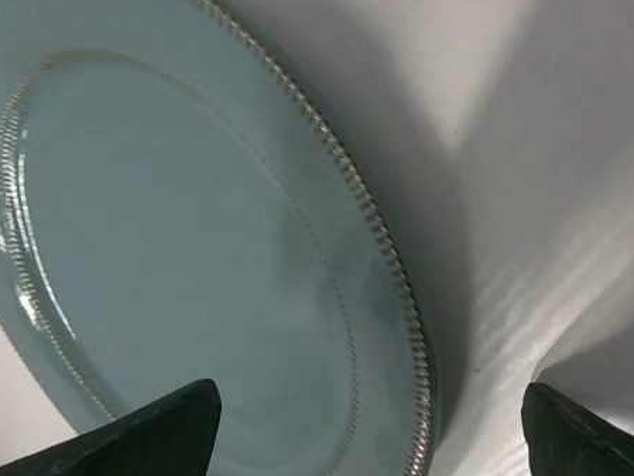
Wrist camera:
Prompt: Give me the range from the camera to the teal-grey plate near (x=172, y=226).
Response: 7.1 inches

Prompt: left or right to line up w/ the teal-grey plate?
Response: left

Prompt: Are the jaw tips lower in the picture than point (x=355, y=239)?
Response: yes

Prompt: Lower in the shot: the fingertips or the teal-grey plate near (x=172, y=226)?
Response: the fingertips

